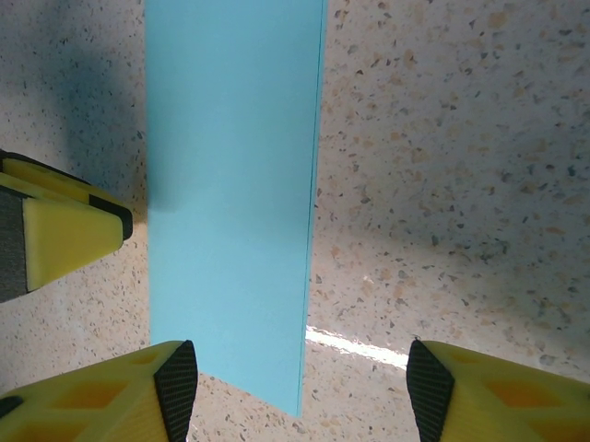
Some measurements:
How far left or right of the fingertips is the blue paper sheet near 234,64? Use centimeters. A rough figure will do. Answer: left by 3
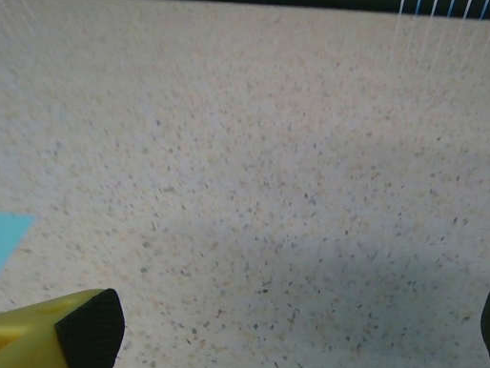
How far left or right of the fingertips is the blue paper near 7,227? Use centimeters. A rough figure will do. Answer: left by 19
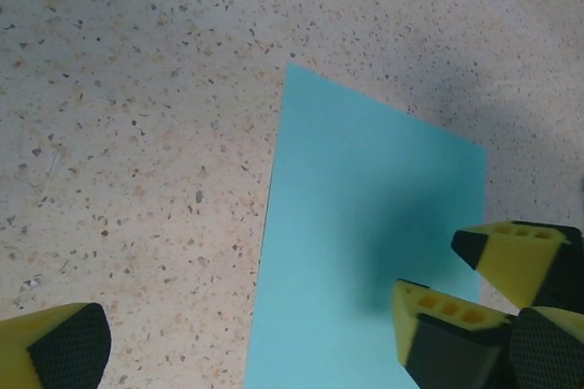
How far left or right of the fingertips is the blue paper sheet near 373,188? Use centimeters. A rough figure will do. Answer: right by 4
